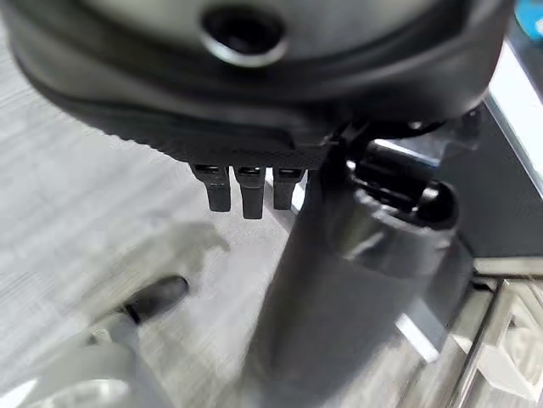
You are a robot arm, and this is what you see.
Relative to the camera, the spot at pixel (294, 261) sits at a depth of 96 mm.
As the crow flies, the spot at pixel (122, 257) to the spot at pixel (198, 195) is 209 mm.
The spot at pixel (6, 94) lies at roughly 528 mm from the camera.
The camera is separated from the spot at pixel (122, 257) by 557 mm.
